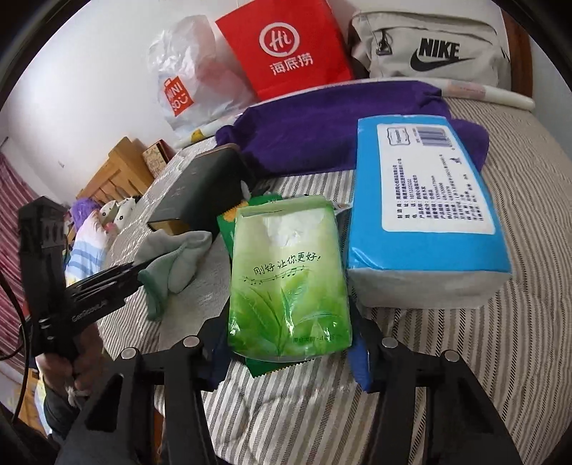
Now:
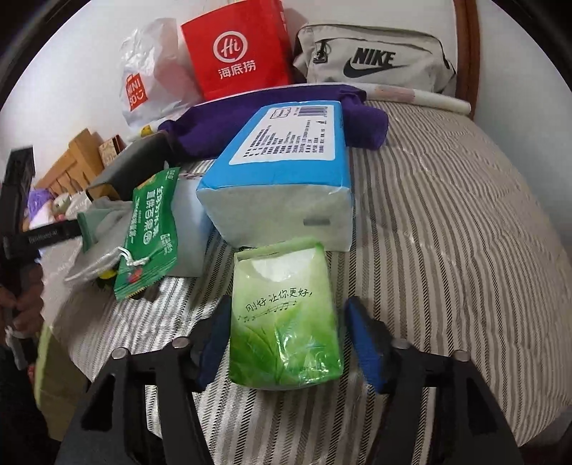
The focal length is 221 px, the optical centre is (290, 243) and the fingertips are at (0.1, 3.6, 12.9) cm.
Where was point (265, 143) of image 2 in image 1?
[414, 194]
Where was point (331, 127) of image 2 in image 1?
[470, 171]
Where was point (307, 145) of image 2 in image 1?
[463, 205]
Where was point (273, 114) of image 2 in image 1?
[391, 138]
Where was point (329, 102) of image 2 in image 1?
[438, 120]
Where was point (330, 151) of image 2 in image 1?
[487, 217]
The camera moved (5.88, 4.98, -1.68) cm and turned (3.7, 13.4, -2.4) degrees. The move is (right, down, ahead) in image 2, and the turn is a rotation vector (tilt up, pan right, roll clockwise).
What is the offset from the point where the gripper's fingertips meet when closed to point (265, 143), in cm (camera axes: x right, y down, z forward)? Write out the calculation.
Same point in image 1: (414, 194)
Lens distortion: too large to triangulate
Estimated depth ~ 13.6 cm
Right of the camera ~ -1.7 cm
Down from the camera ~ -6.7 cm
From the fingertips = (right, down, depth) - fingertips = (-1.7, -6.7, 13.6) - (0.1, 3.6, 12.9) = (-1.8, -10.3, 0.7) cm
Would closing now pinch that exact spot? no
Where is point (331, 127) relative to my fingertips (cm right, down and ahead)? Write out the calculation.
Same point in image 1: (470, 171)
Lens distortion: large, but it mostly cancels out here
Without the rotation = (470, 171) rotated by (-3.7, -13.4, 2.4) degrees = (397, 201)
Disparity in y = 201 - 127 = 74 px
Pixels from centre = 201 - 243 = -42 px
Depth = (focal length * move down - pixels from centre * move ahead) / disparity = (221 * 4.98 - (-42) * (-1.68)) / 74 = (1100.58 - 70.56) / 74 = 1030.02 / 74 = 13.9 cm
Right of the camera ~ 2.9 cm
Down from the camera ~ -8.2 cm
From the fingertips = (right, down, depth) - fingertips = (2.9, -8.2, 13.9) - (0.1, 3.6, 12.9) = (2.8, -11.8, 1.0) cm
Would closing now pinch that exact spot? no
